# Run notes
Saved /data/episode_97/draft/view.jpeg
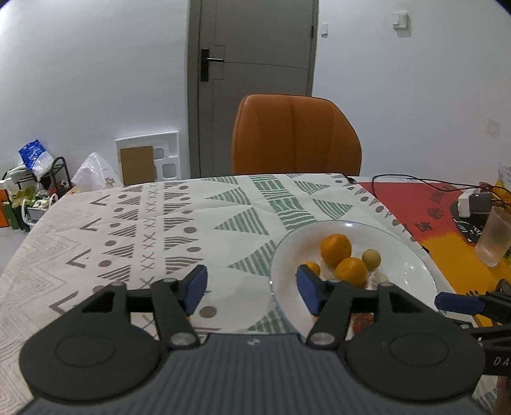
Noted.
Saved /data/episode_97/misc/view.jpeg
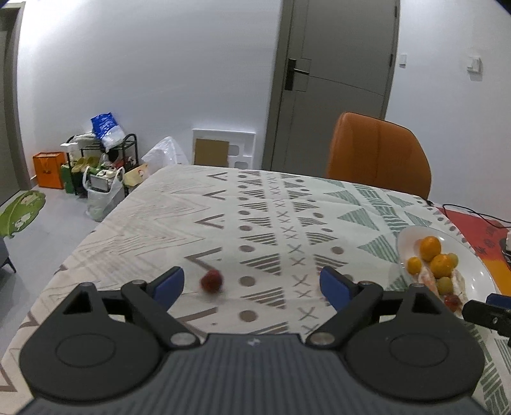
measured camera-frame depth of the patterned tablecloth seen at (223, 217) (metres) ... 0.355
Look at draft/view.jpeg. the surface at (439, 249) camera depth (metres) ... 0.330
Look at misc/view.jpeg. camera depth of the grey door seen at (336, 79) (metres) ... 1.402
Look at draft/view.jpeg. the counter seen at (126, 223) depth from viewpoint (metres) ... 0.342
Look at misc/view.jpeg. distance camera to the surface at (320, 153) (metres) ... 1.692
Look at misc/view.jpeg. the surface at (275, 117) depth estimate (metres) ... 1.566
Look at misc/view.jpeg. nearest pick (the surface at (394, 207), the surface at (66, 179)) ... surface at (394, 207)
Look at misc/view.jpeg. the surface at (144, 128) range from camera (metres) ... 1.599
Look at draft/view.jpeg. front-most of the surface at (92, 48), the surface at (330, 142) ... surface at (330, 142)
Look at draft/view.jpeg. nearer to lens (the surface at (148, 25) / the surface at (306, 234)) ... surface at (306, 234)
